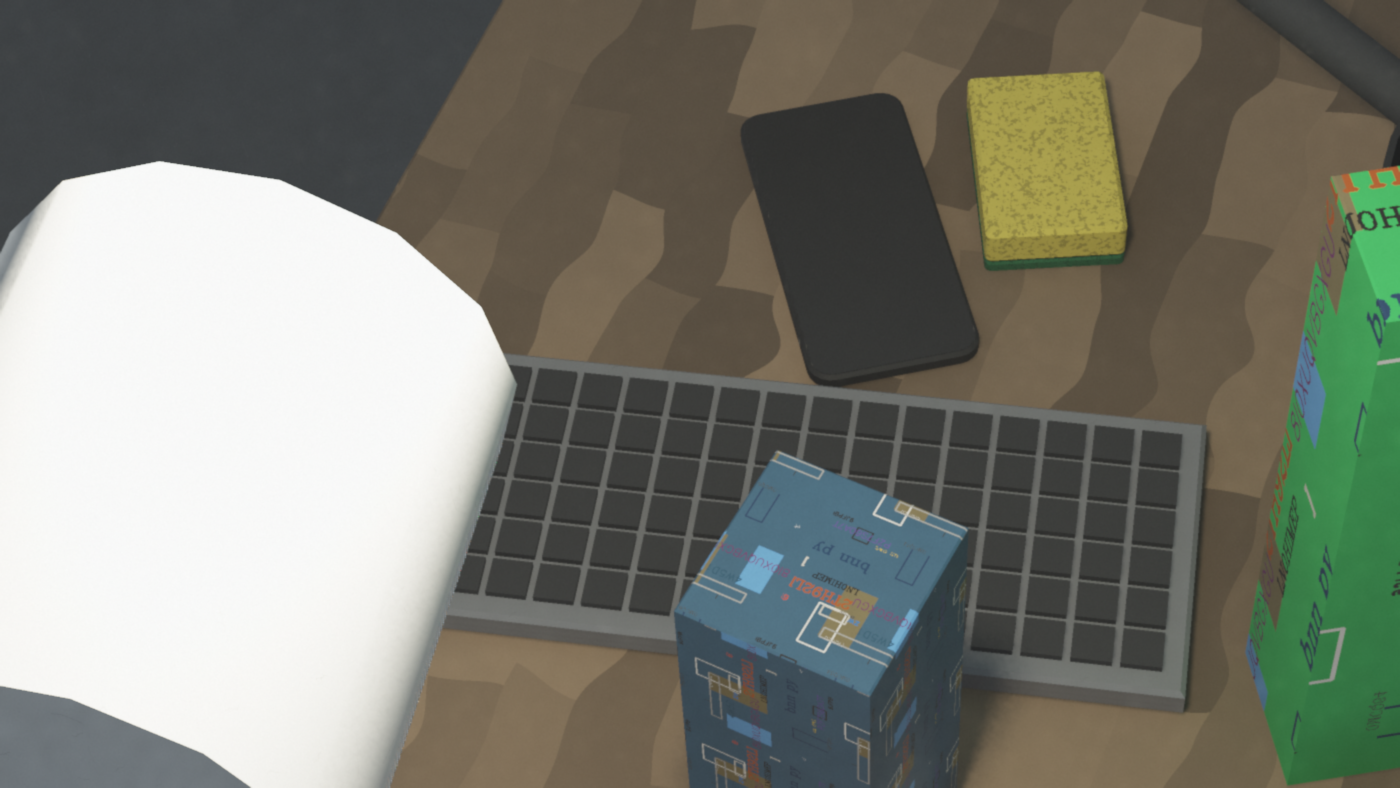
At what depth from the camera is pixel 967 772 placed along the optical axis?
1.179 meters

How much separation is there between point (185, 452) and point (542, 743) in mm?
721

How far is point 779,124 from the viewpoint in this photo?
1370mm

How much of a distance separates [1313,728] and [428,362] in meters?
0.687

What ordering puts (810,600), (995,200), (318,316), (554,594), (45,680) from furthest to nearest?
(995,200)
(554,594)
(810,600)
(318,316)
(45,680)

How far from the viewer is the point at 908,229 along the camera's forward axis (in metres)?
1.331

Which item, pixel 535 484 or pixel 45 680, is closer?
pixel 45 680

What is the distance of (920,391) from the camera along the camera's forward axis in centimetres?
128.8

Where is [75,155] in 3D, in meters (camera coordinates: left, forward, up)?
(0.446, 2.228, 0.170)

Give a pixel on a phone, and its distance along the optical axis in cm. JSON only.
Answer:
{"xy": [858, 241], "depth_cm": 132.8}

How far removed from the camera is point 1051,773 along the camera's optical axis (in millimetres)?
1177

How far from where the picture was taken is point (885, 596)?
1.009 metres

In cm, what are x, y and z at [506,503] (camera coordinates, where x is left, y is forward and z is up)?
(7.7, 124.2, -4.4)

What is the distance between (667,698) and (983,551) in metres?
0.136

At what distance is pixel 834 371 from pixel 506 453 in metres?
0.141

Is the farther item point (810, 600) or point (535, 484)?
point (535, 484)

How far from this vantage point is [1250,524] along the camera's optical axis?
4.073ft

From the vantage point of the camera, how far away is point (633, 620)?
1210 millimetres
